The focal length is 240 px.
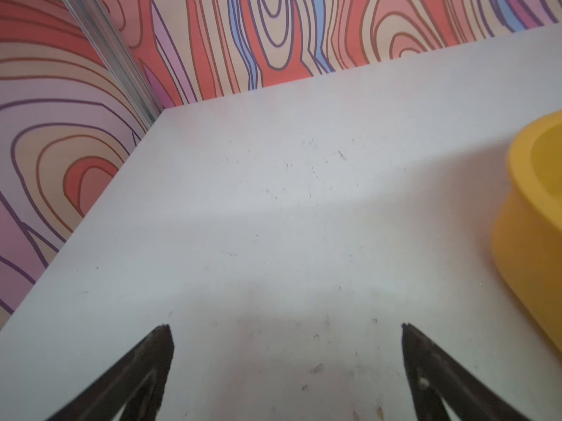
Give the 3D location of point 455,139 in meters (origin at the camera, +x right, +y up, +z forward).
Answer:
(0.167, 0.064, 0.223)

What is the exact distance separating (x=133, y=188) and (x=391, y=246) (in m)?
0.304

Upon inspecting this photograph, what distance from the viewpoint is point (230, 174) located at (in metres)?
0.271

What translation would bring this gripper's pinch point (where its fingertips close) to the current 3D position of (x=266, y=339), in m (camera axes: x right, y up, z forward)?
(-0.010, -0.028, 0.055)

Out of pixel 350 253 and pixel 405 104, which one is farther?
pixel 405 104

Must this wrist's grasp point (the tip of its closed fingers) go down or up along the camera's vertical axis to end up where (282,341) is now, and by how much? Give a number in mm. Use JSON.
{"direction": "down", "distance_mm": 27}

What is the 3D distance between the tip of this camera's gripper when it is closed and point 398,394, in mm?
74

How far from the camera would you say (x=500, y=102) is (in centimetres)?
24.2

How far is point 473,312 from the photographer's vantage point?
0.134m

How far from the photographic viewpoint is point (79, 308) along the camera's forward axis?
0.201 metres

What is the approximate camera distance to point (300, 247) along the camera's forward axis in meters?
0.187

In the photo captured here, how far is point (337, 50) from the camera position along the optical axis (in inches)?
15.16

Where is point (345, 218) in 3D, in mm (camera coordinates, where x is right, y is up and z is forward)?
(54, -6, 194)

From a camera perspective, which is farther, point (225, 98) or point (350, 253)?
point (225, 98)

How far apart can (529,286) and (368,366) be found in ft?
0.283

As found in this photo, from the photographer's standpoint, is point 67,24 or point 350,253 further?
point 67,24

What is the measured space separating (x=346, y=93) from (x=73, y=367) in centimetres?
39.6

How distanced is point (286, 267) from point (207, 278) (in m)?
0.065

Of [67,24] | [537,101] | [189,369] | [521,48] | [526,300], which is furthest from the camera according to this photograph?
[67,24]

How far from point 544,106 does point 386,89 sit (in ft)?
0.517

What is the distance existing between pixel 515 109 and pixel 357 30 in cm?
25.0

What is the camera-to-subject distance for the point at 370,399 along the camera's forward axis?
121 mm

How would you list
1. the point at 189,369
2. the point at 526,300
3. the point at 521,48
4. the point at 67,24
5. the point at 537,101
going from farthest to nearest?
the point at 67,24 → the point at 521,48 → the point at 537,101 → the point at 189,369 → the point at 526,300

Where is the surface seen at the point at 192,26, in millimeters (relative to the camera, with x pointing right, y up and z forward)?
(-149, 289, 392)

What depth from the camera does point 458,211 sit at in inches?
6.88

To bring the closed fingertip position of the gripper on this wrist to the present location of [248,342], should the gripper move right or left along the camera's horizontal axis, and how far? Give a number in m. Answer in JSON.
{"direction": "left", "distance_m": 0.022}

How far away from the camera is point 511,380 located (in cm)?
11.4
